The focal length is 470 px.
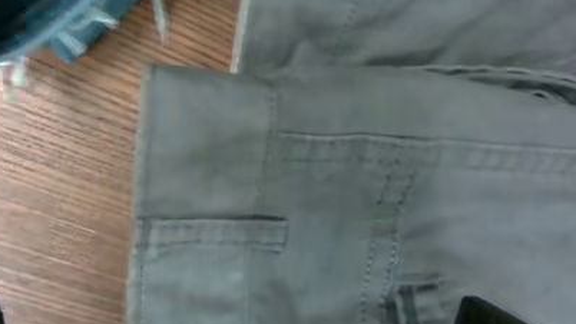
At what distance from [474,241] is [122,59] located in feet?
0.53

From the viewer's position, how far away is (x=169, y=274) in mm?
170

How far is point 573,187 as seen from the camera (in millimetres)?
216

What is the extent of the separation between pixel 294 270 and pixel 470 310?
9.7cm

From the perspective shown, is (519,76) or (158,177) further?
(519,76)

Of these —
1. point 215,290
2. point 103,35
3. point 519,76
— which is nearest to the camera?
point 103,35

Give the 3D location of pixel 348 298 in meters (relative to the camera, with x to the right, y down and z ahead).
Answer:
(0.024, 0.055, 0.192)

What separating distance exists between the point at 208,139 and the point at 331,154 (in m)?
0.05

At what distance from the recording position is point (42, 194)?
6.18 inches

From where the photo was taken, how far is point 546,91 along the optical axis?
20.7cm

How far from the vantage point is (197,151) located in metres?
0.17

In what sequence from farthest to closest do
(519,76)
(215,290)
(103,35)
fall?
(519,76), (215,290), (103,35)

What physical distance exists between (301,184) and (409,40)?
6.9 centimetres

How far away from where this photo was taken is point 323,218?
0.18 meters

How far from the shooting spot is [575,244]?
8.77 inches

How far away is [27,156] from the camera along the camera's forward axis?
15.4 cm

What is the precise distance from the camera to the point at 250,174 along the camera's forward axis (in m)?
0.17

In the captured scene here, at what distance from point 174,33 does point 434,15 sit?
9.9cm

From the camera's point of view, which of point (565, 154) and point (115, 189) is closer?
point (115, 189)

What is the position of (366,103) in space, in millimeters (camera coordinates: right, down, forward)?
(29, -22, 180)

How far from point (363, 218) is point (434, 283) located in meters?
0.04

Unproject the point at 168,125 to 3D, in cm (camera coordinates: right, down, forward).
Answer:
(-4.2, -1.3, 16.0)

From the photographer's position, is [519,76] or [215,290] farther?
[519,76]
